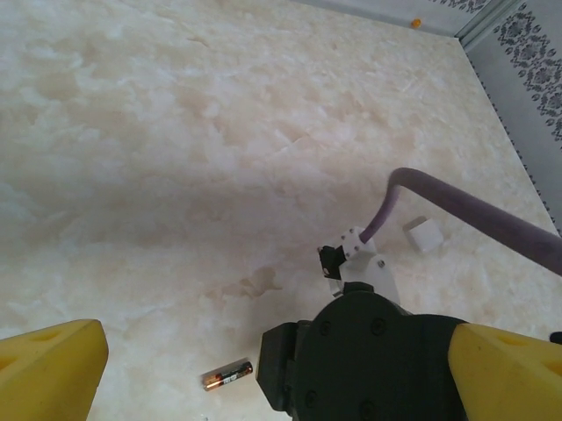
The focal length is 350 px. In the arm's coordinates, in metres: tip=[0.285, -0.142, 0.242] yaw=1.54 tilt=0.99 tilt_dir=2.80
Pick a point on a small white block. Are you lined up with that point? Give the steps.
Small white block: pixel (426, 235)
Going straight down, the gripper lands at: (157, 367)
Offset right in the image ~ 0.315 m
Offset up in the image ~ 0.168 m
Image right, in the arm's axes = (cos(yaw), sin(yaw)) = (cos(1.54), sin(1.54)) = (0.031, 1.000)
Image up, in the arm's axes = (-sin(yaw), cos(yaw)) = (-1.000, 0.031)
Move = offset right * image right + offset up * image up = 0.315 * (0.031, 1.000) + 0.168 * (-1.000, 0.031) = (-0.158, 0.320) m
New position = tip + move = (0.285, -0.142) + (-0.158, 0.320) = (0.127, 0.178) m
Length of the move = sqrt((-0.158)**2 + 0.320**2) = 0.357 m
Lined up (within 0.02 m)? 0.357 >= 0.02, so no
